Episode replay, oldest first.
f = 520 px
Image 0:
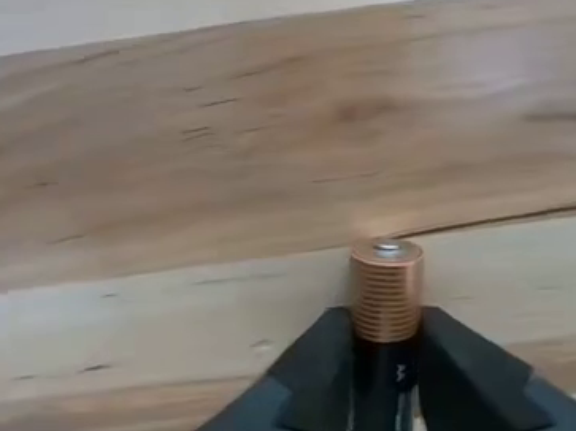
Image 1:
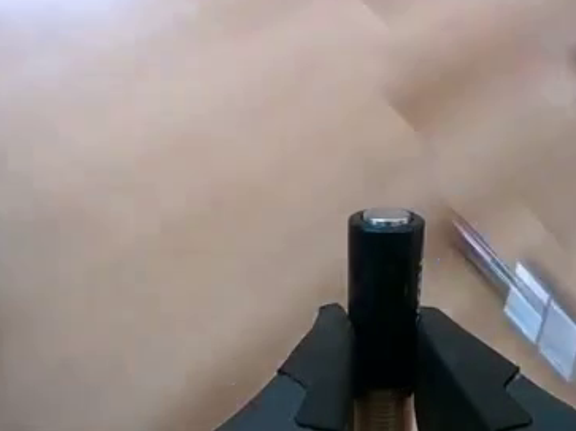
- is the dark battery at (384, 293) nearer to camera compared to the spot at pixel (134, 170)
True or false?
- True
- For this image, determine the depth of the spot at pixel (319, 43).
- ~37.3 cm
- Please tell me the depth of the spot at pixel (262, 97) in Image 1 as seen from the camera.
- ~34.6 cm
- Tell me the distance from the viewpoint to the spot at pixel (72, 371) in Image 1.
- ~26.0 cm
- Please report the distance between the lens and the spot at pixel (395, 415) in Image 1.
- ~9.1 cm
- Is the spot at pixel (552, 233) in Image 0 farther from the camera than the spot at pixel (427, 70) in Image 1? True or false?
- False
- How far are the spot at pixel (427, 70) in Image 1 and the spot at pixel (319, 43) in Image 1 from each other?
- ~8.3 cm
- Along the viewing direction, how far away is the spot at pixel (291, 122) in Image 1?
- ~34.1 cm
